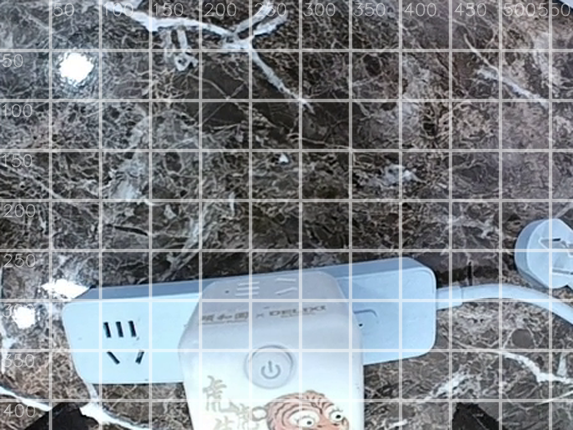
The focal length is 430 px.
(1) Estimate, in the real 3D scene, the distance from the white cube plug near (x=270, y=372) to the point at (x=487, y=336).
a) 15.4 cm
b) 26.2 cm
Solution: a)
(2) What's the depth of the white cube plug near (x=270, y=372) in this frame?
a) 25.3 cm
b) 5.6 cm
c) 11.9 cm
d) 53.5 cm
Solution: c)
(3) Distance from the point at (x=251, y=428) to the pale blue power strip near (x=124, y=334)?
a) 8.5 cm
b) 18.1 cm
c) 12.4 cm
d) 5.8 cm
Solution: a)
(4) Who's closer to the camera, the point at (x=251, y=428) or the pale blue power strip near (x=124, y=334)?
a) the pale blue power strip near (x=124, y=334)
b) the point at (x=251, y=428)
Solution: b)
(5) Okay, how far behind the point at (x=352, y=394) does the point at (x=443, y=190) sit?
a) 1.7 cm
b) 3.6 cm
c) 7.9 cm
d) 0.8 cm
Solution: c)
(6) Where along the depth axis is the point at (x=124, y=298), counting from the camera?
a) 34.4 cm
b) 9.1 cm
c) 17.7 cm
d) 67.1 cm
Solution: c)
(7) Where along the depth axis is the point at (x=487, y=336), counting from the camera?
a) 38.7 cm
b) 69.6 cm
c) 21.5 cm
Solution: c)
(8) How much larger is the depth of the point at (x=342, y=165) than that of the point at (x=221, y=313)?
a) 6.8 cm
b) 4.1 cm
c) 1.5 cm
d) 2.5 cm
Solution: a)
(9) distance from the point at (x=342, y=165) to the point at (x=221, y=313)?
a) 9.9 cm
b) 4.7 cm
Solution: a)
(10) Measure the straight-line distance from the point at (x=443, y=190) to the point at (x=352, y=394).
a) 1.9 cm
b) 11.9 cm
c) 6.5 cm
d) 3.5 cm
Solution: b)
